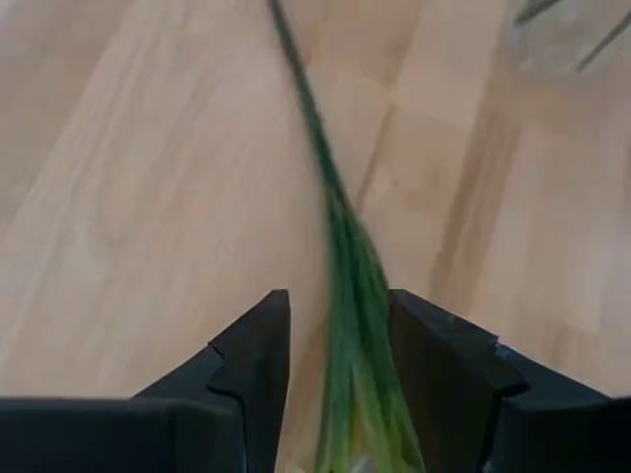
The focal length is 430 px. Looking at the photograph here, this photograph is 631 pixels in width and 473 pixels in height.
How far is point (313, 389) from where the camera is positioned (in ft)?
0.614

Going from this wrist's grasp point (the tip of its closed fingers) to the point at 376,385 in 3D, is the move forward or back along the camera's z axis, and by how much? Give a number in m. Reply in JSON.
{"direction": "forward", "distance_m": 0.077}

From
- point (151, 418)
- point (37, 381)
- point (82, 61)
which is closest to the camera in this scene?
point (151, 418)

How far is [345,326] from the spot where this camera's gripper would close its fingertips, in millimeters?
83

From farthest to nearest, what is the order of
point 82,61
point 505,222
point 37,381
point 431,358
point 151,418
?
point 505,222 → point 82,61 → point 37,381 → point 431,358 → point 151,418

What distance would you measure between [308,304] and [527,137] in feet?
0.499

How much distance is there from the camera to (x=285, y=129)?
20.9 centimetres

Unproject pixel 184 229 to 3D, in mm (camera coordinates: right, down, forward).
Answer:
(-59, -3, 190)

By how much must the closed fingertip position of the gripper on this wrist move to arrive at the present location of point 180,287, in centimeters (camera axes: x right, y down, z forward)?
(-6.5, 0.2, 7.5)

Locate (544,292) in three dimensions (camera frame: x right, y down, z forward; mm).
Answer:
(116, 28, 220)

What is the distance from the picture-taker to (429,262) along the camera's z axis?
0.210m

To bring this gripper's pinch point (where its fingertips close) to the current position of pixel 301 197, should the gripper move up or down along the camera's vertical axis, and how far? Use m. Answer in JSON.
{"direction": "up", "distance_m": 0.039}

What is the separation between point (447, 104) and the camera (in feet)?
0.756

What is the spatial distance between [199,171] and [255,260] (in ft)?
0.162

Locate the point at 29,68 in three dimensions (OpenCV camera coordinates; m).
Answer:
(-0.132, -0.078, 0.190)

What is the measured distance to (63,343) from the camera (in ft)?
0.560

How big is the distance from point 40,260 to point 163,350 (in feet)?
0.213

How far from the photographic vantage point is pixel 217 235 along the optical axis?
0.192 metres

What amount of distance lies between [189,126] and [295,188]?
0.189ft

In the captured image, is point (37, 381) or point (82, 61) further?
point (82, 61)

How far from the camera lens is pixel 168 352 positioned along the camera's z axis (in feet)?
0.584

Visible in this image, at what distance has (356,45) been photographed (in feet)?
0.744

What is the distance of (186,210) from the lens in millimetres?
192

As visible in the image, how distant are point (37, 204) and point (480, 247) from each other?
208 mm

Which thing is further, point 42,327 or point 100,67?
point 100,67

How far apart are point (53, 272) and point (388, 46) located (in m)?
0.198

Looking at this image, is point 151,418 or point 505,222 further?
point 505,222
